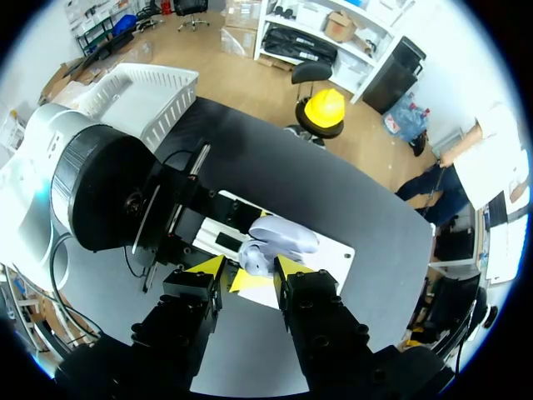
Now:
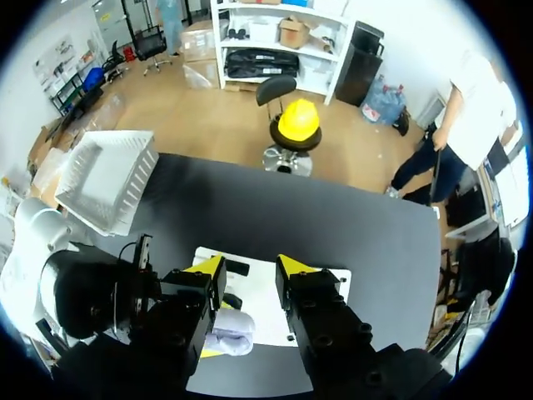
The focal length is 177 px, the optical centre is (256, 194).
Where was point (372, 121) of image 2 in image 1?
[391, 132]
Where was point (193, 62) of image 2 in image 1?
[233, 27]
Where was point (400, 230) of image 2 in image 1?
[400, 230]
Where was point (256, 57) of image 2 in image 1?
[297, 39]
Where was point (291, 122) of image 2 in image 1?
[318, 108]
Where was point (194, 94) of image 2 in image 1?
[226, 58]
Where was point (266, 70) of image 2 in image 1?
[303, 54]
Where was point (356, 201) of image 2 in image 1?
[370, 190]
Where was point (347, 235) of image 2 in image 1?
[357, 216]
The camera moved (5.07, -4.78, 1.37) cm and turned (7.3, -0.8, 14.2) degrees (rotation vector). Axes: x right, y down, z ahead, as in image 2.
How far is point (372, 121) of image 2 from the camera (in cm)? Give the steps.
Same point in image 1: (391, 132)
Lens distortion: too large to triangulate
Depth by eye ≈ 147.8 cm
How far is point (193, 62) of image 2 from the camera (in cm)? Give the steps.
Same point in image 1: (233, 27)
Lens distortion: too large to triangulate
Depth by eye ≈ 136.1 cm
